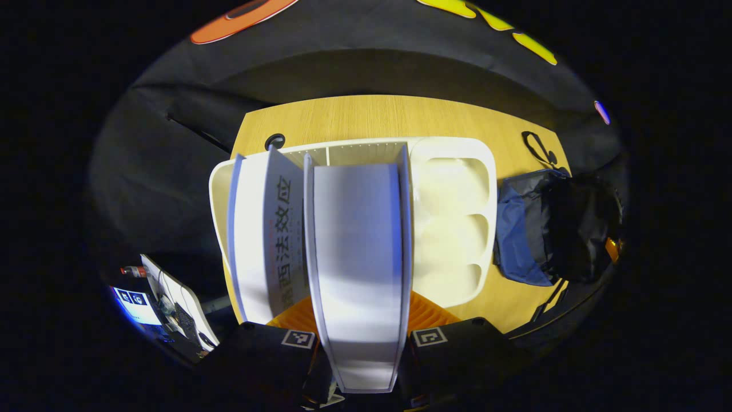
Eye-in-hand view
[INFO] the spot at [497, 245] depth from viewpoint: 31.9 cm
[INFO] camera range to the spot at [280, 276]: 10.9 cm
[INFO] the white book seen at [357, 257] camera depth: 7.7 cm
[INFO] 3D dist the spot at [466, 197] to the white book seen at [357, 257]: 15.4 cm
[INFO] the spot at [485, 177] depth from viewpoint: 17.1 cm
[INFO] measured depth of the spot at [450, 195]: 17.5 cm
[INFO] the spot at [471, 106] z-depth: 37.1 cm
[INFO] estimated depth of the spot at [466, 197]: 17.4 cm
